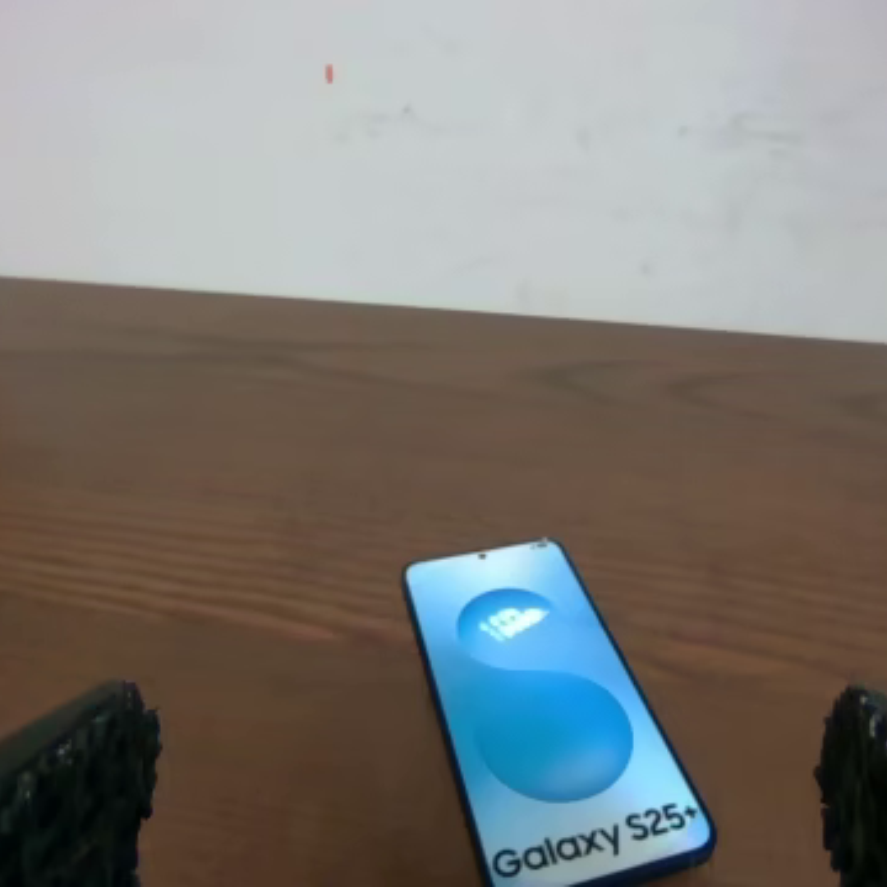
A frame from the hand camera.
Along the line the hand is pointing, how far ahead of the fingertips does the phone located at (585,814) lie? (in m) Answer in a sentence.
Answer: That'd be 0.107m.
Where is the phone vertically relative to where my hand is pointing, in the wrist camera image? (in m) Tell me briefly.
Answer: Just 0.146m down.
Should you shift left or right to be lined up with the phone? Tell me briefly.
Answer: Should be right.
